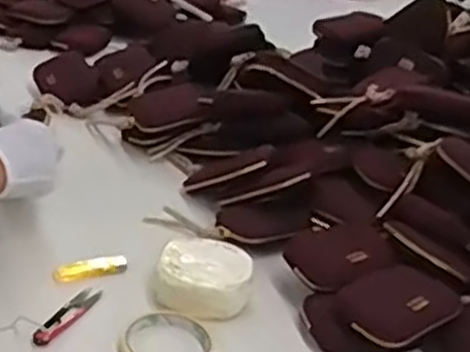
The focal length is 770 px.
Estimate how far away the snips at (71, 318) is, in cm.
76.6
